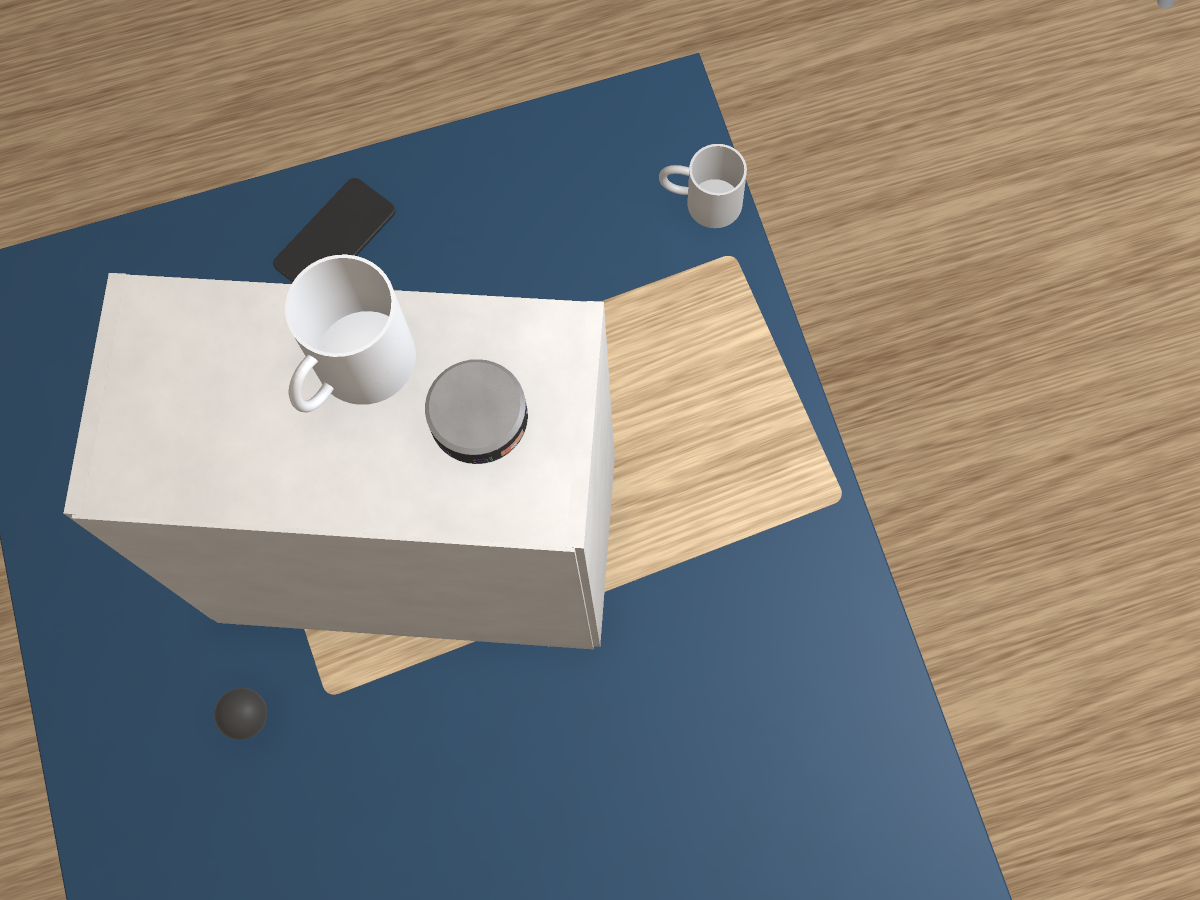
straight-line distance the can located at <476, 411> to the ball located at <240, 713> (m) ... 0.57
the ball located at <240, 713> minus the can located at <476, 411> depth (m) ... 0.37
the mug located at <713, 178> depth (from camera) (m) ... 1.88
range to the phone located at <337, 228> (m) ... 1.87
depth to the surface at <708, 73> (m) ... 2.66
